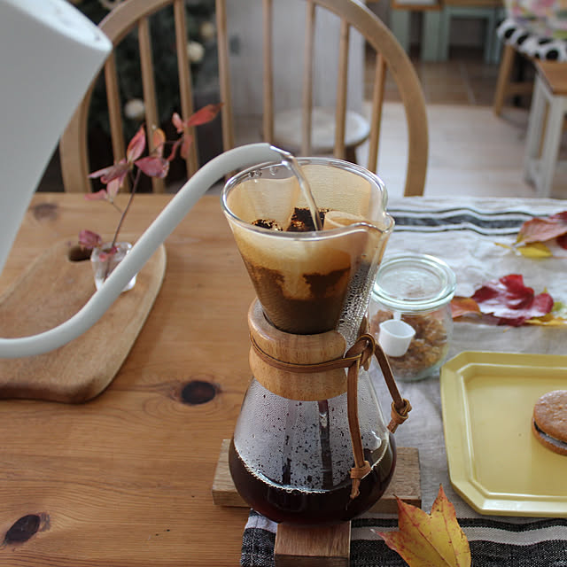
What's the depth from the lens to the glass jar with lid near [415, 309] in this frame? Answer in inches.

~27.0 in.

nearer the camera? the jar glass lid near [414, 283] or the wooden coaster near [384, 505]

The wooden coaster.

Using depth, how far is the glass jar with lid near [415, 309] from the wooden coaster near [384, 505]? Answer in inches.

~5.8 in.

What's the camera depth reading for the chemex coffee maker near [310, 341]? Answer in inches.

~20.9 in.

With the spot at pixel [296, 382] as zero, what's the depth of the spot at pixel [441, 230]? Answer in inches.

~14.1 in.

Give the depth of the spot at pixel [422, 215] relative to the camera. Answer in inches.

~36.4 in.

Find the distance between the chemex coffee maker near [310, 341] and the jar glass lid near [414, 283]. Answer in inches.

~7.7 in.

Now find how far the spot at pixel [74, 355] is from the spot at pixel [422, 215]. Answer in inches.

~14.4 in.

